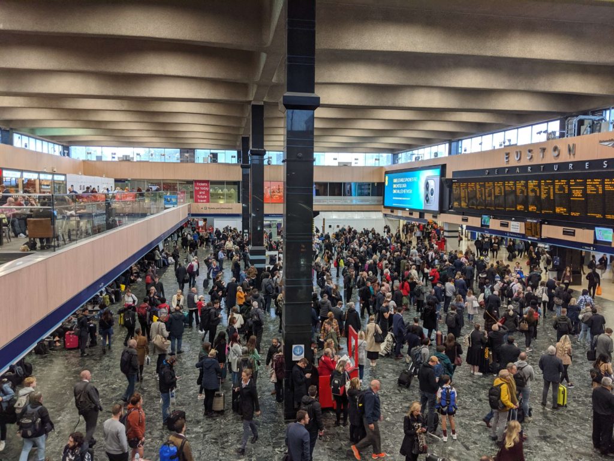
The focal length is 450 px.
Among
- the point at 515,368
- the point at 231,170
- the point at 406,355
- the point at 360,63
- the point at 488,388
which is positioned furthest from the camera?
the point at 231,170

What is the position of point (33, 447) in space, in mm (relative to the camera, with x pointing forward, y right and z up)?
(7098, -4337, -3434)

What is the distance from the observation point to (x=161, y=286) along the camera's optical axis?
50.5 feet

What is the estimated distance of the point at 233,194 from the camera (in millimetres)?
41062

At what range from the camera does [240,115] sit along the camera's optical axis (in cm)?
2145

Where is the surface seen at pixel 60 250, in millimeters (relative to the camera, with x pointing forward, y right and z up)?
(8336, -4591, -363)

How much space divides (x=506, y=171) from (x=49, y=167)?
2805 cm

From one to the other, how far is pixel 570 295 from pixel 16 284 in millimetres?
14114

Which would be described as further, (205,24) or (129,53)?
(129,53)

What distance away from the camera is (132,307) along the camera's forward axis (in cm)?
1188

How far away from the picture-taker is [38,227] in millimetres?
7926

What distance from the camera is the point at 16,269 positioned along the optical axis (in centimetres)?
652

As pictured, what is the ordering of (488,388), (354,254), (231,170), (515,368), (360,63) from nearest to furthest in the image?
(515,368), (488,388), (360,63), (354,254), (231,170)

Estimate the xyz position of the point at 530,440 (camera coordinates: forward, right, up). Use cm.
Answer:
(760, 379, -357)

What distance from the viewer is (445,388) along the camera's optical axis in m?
7.54

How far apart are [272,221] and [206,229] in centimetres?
586

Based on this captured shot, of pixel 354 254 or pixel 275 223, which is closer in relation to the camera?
pixel 354 254

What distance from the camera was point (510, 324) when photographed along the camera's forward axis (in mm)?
11469

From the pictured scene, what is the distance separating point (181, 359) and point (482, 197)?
17.6 m

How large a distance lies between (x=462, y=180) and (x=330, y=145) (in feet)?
48.0

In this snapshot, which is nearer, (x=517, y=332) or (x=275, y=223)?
(x=517, y=332)

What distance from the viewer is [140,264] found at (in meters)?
23.7

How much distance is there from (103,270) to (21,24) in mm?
5729
